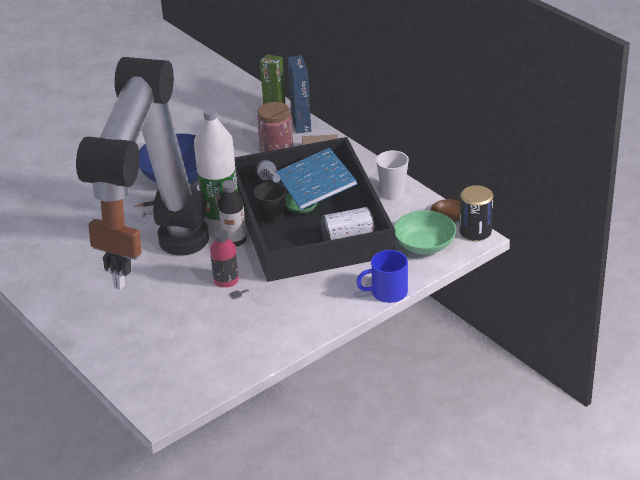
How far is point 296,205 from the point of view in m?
3.28

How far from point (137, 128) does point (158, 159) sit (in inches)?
10.05

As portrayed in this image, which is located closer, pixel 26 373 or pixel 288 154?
pixel 288 154

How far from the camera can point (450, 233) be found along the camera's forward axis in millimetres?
3135

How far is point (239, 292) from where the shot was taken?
3.03m

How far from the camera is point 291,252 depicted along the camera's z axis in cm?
303.1

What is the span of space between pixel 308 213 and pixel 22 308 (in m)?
0.70

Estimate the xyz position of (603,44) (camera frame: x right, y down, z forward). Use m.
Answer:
(0.643, -0.444, 3.112)

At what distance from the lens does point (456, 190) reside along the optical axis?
12.494 feet

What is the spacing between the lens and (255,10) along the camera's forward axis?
426.4 cm

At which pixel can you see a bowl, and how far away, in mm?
(425, 231), 3174 mm

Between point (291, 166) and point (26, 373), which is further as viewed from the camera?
point (26, 373)

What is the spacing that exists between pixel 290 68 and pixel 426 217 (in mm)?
575

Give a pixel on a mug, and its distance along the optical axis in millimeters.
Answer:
(387, 276), 2944 millimeters

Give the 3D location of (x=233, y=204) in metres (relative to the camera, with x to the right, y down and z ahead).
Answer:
(-0.196, -0.080, 3.103)

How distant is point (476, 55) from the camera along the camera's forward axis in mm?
3491

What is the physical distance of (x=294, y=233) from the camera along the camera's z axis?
10.485 feet

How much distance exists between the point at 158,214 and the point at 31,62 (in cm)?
100.7

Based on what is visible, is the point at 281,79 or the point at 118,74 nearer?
the point at 118,74
